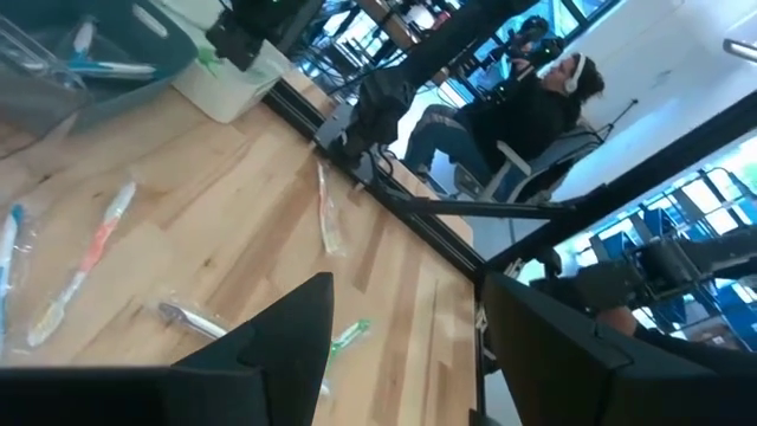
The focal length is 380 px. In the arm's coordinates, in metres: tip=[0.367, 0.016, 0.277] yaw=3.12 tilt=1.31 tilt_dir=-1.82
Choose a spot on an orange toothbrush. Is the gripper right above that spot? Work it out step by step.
Orange toothbrush: at (91, 257)
Spot straight below the gripper: below the image
Gap right in the image ≈ -0.103 m
Gap up in the image ≈ 0.156 m
Image right, in the arm's axes = (cos(yaw), sin(yaw)) = (cos(3.12), sin(3.12)) = (-1.000, 0.022)
Image up, in the arm's axes = (-sin(yaw), cos(yaw)) = (-0.022, -1.000)
Move = gap right · image right + gap up · image up = -0.103 · (-1.000, 0.022) + 0.156 · (-0.022, -1.000) = (0.100, -0.158) m
New position = tip + move = (0.367, 0.016) + (0.100, -0.158) = (0.467, -0.142) m
Length of the move = √(0.100² + (-0.158)²) = 0.187 m
Lined up (within 0.02 m)? 0.187 ≥ 0.02, so no
